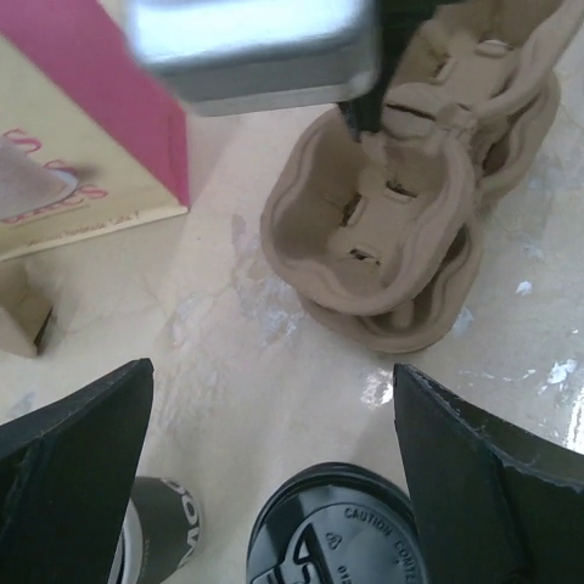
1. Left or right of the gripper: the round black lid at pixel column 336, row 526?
right
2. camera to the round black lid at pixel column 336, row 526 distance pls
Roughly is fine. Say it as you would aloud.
twenty centimetres
